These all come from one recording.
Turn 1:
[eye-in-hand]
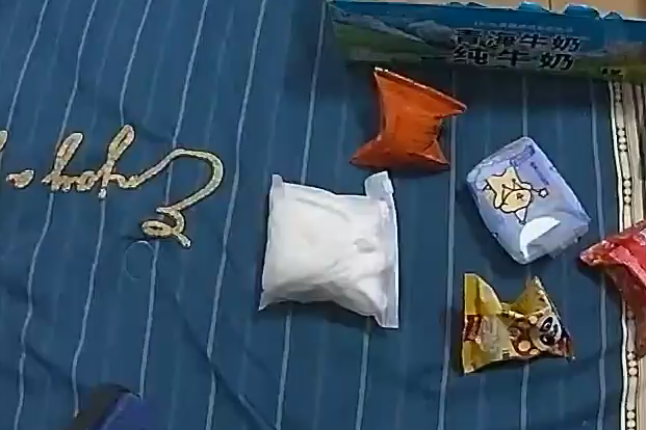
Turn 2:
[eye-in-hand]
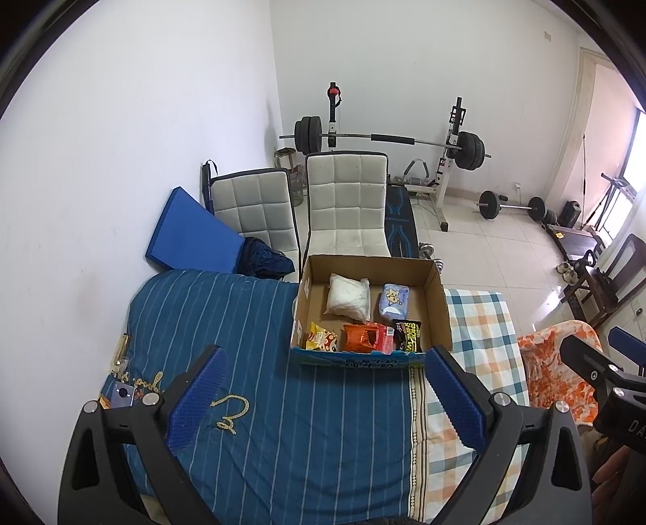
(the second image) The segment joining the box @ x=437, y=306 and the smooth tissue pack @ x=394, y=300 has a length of 0.109 m.
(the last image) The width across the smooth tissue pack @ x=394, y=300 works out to 0.076 m.
